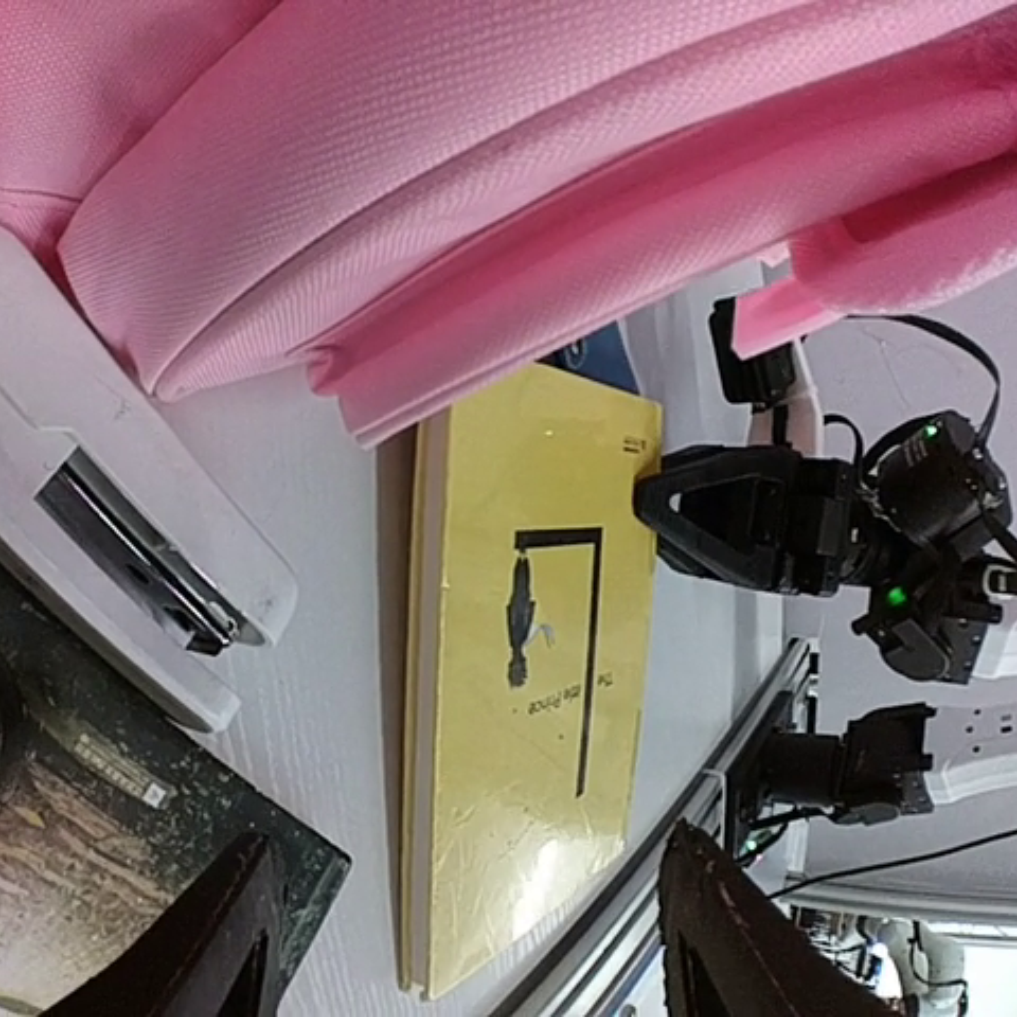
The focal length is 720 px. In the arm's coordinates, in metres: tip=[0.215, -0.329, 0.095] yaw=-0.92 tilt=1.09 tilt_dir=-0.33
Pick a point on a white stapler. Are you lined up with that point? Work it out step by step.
White stapler: pixel (56, 488)
Where the gripper would land if it went straight down: (173, 758)
Offset right in the picture ≈ -0.030 m
Offset up in the picture ≈ 0.054 m
Picture right, in the arm's axes = (cos(yaw), sin(yaw)) = (cos(-0.92), sin(-0.92)) = (0.606, -0.796)
Picture up, in the arm's axes = (-sin(yaw), cos(yaw)) = (0.796, 0.606)
Move = offset right · picture right + offset up · picture up = -0.030 · (0.606, -0.796) + 0.054 · (0.796, 0.606) = (0.025, 0.057) m
New position = tip + move = (0.215, -0.329) + (0.025, 0.057) = (0.240, -0.272) m
Length of the move = √(0.025² + 0.057²) = 0.062 m
Lined up (within 0.02 m)? 0.062 ≥ 0.02, so no
